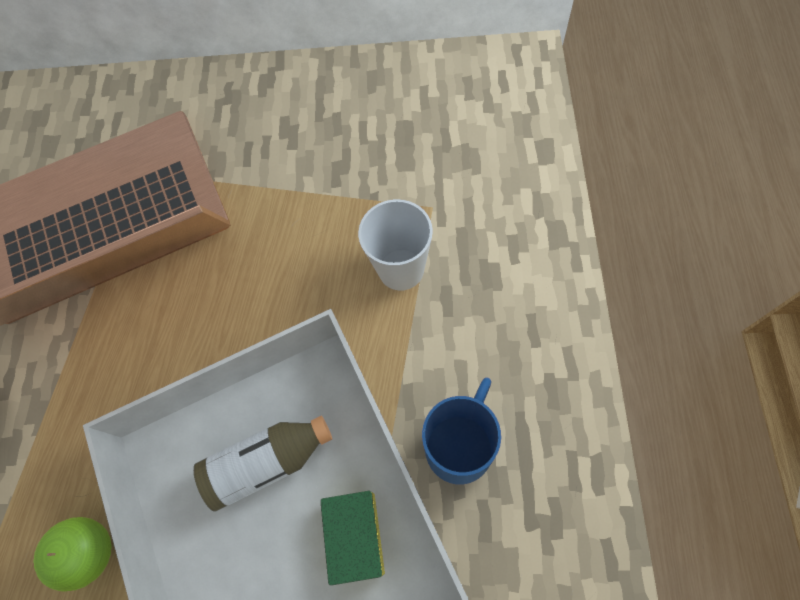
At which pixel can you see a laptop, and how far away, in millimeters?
(103,213), 825 millimeters

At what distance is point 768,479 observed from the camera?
1.430 metres

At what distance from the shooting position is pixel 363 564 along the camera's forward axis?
1.996ft

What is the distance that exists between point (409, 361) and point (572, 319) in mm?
210

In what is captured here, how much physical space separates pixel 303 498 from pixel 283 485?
28 mm

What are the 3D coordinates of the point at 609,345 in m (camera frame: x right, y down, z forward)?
(0.256, 0.056, 0.719)

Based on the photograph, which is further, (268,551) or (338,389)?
(338,389)

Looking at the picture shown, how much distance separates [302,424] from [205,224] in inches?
10.36

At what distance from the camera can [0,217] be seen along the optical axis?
835 millimetres

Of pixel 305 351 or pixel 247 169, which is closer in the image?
pixel 305 351

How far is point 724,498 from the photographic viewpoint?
1420 mm

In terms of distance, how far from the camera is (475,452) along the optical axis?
678mm

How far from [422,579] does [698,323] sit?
4.115ft

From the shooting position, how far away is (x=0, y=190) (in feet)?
2.798

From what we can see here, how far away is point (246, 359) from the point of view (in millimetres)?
683

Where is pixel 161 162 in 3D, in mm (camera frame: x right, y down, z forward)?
(-345, -199, 852)

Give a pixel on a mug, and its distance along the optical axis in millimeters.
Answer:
[462, 437], 686 millimeters

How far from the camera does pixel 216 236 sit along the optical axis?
2.668 ft

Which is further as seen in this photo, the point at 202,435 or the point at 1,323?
the point at 1,323
